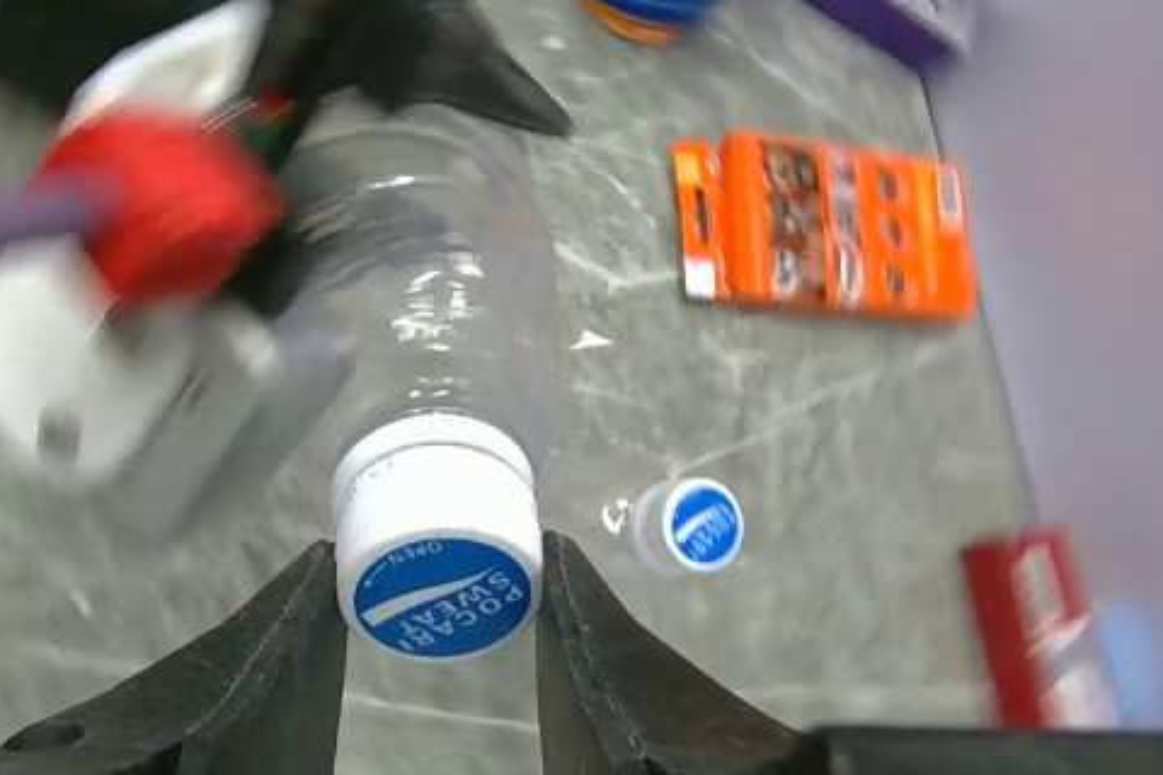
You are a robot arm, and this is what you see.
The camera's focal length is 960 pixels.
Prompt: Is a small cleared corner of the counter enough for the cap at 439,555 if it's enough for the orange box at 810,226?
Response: yes

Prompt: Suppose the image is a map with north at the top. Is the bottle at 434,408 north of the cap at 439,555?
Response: yes

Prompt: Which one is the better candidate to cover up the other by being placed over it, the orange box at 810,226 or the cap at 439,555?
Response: the orange box

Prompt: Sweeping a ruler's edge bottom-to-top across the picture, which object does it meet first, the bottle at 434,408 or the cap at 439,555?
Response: the cap

